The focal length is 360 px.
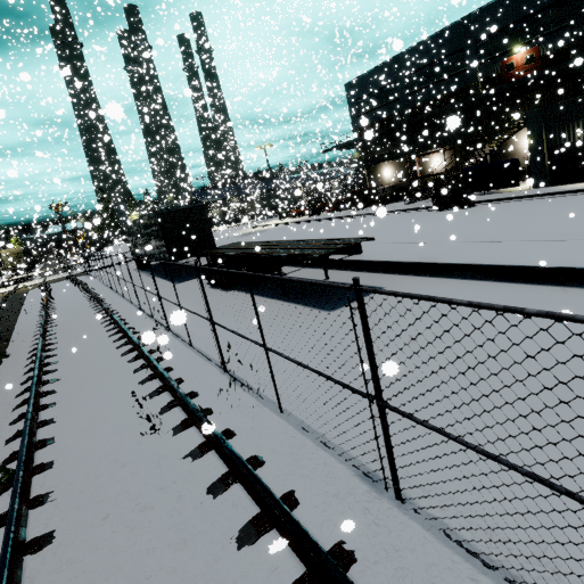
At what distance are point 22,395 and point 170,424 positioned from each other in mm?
4645

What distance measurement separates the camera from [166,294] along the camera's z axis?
17446mm

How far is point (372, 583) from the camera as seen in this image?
2.76 meters

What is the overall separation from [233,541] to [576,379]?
4.80m

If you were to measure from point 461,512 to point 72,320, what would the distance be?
596 inches

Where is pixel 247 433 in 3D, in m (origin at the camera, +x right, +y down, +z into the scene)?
(-0.55, 1.78, 4.86)

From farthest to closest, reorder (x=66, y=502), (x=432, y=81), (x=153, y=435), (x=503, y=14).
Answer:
(x=432, y=81) > (x=503, y=14) > (x=153, y=435) > (x=66, y=502)

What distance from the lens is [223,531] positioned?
3572mm

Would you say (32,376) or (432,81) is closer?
(32,376)

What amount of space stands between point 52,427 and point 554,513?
6.87m

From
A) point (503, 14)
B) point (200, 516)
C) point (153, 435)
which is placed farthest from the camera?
point (503, 14)

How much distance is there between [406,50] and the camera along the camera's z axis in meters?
35.1

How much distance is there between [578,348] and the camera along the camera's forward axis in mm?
5604

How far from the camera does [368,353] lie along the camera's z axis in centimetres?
305

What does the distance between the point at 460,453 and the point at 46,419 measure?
21.3 feet

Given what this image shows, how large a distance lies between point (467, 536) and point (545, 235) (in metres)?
12.2

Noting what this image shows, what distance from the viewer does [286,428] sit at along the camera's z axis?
4767mm

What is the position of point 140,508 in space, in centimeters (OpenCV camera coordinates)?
(-157, 224, 411)

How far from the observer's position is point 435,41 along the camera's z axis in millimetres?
32470

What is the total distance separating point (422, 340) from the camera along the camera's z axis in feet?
23.4

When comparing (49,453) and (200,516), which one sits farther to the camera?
(49,453)

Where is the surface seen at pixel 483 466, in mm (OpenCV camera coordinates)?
(1888, 1693, 3625)

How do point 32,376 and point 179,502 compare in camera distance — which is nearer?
point 179,502
